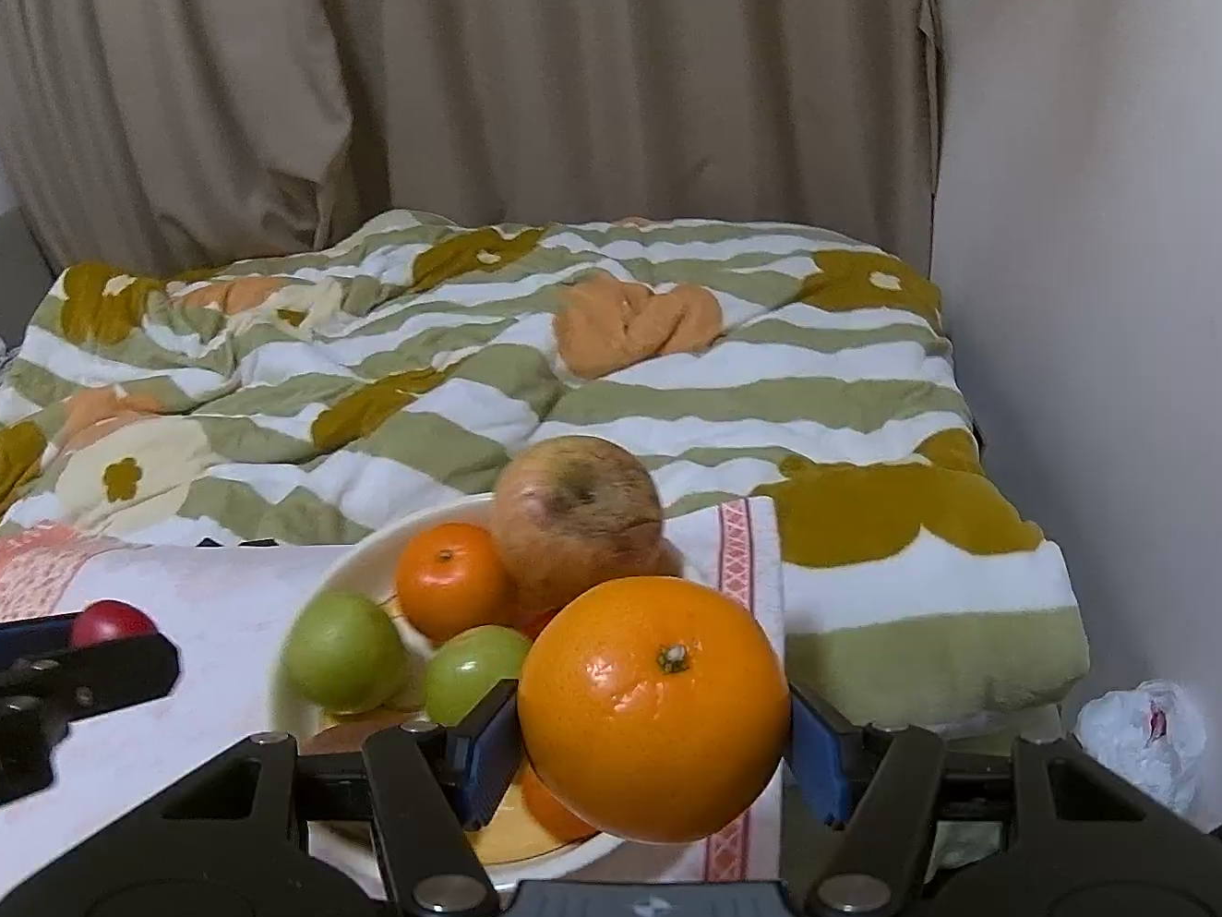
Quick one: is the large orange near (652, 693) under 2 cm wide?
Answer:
No.
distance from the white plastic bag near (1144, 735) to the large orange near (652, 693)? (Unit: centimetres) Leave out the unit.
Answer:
61.8
